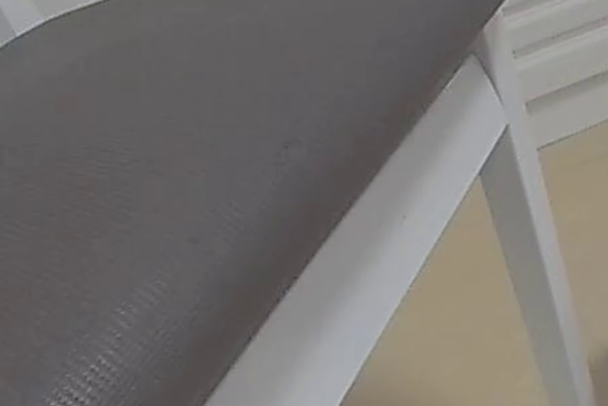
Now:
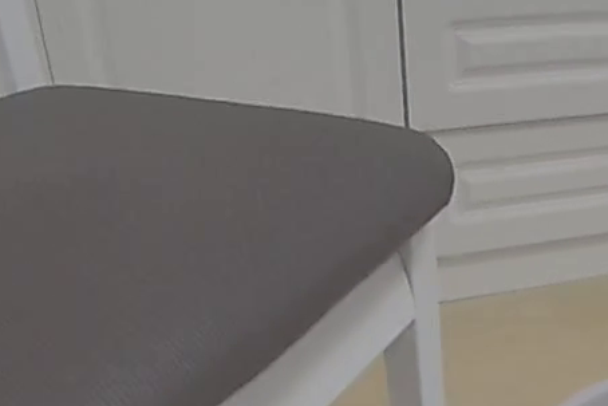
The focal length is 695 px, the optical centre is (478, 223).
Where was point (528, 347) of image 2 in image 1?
[602, 185]
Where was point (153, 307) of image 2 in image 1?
[239, 114]
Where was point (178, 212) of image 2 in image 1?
[234, 41]
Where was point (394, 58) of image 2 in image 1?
out of view
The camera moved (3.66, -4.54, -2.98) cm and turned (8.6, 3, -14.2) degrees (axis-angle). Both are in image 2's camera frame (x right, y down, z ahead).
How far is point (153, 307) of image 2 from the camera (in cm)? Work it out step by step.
Match in image 1: (239, 114)
Lens distortion: too large to triangulate
Depth ≈ 21.1 cm
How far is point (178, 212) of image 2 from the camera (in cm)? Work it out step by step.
Match in image 1: (234, 41)
Lens distortion: too large to triangulate
Depth ≈ 27.0 cm
